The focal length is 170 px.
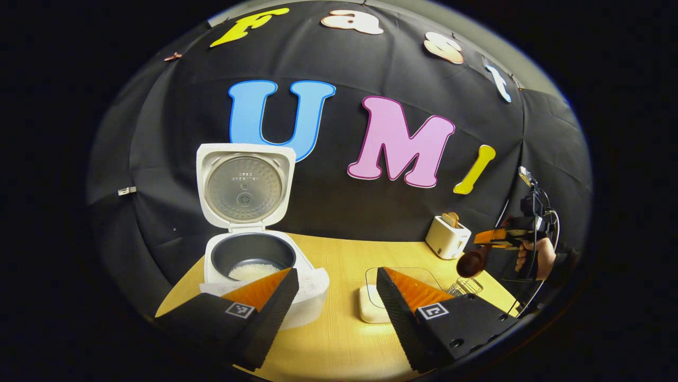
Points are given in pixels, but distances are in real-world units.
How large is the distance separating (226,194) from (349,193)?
38.8 cm

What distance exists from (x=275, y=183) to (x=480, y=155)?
2.596 ft

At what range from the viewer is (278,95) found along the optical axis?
39.0 centimetres

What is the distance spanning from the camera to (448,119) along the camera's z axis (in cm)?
44.9

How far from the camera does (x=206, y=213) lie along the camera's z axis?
330 millimetres

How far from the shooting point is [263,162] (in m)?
0.363

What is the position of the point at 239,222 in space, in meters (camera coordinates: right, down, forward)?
(-0.268, 0.080, 0.402)

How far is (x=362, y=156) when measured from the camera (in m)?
0.509

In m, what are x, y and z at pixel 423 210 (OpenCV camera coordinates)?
(0.363, 0.072, 0.657)

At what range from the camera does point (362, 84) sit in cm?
39.6

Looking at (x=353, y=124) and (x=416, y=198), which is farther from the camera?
(x=416, y=198)

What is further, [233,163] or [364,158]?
[364,158]

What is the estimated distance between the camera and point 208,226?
587mm

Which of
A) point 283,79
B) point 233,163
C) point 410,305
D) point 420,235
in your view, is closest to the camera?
point 410,305

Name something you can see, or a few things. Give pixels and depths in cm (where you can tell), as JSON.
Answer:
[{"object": "white rice cooker", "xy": [312, 289], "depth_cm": 23.1}, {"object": "dark wooden spoon", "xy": [470, 263]}, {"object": "wooden table", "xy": [339, 345]}, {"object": "wire chopstick holder", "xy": [463, 287]}, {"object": "white toaster", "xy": [448, 236], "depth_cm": 60.0}]

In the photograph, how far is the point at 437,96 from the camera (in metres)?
0.406

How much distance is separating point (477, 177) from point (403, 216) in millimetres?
420

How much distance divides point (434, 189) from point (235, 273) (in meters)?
0.748
